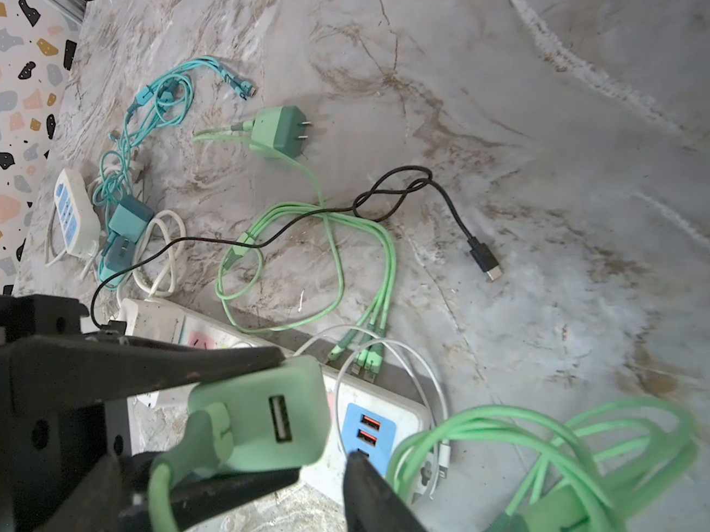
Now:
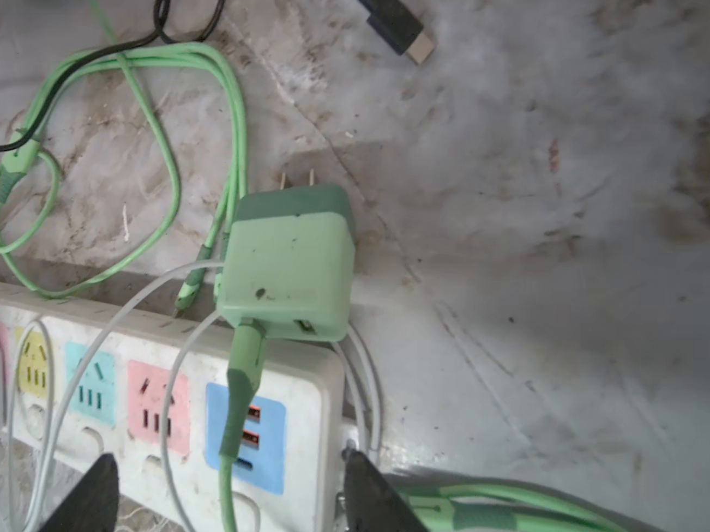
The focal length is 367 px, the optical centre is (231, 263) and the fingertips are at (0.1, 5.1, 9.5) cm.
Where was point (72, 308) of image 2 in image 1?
[261, 342]
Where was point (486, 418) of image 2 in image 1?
[513, 466]
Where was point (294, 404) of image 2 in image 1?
[401, 424]
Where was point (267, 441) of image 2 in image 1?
[382, 441]
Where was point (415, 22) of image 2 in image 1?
[494, 260]
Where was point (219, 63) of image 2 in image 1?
[385, 236]
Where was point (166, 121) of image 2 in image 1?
[342, 252]
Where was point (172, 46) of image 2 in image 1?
[358, 219]
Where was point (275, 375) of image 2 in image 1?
[393, 407]
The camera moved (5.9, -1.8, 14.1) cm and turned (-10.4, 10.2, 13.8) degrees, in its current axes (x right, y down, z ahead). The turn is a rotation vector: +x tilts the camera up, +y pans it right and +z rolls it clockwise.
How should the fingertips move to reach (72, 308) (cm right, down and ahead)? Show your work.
In image 1: (261, 342)
Lens distortion: small
With the camera's turn undone = (261, 342) rotated by (10.4, -10.2, -13.8) degrees = (206, 273)
Shift in x = 206 - 72 = 134 px
Pixels from centre = 206 - 231 = -25 px
Depth = (focal length · move right - pixels from centre · move ahead) / shift = (367 · 5.9 - (-25) · 14.1) / 134 = (2165.3 - (-352.5)) / 134 = 2517.8 / 134 = 18.8 cm
Right of the camera ≈ -8.1 cm
Down from the camera ≈ 2.1 cm
From the fingertips = (right, down, depth) - fingertips = (-8.1, 2.1, 18.8) - (0.1, 5.1, 9.5) = (-8.2, -3.0, 9.3) cm
Would closing now pinch that exact spot? no
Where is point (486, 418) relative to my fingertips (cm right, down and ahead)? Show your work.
In image 1: (513, 466)
Lens distortion: small, but non-square pixels can throw off triangulation
Estimated depth ≈ 12.7 cm
Right of the camera ≈ 8.9 cm
Down from the camera ≈ 5.0 cm
From the fingertips = (right, down, depth) - fingertips = (8.9, 5.0, 12.7) - (0.1, 5.1, 9.5) = (8.8, -0.1, 3.2) cm
Would closing now pinch that exact spot? no
